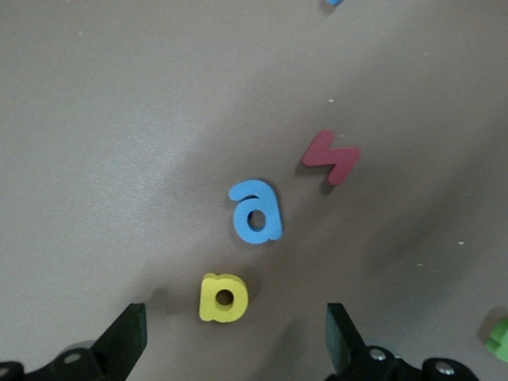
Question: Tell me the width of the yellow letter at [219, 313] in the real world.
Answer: I'd estimate 0.025 metres.

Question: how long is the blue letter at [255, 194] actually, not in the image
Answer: That's around 0.034 metres.

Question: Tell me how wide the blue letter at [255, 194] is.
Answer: Somewhere near 0.024 metres.

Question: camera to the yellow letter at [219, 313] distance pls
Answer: Around 0.166 metres.

